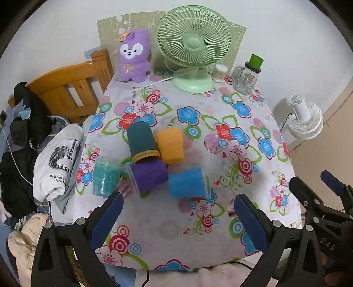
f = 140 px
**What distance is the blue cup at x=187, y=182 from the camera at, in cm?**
27.2

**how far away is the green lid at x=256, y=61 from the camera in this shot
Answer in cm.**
36.5

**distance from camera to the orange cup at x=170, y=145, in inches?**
12.2

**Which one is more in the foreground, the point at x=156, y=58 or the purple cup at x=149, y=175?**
purple cup at x=149, y=175

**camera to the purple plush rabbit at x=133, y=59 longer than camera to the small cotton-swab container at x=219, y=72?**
no

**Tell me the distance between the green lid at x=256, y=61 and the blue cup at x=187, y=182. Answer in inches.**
20.0

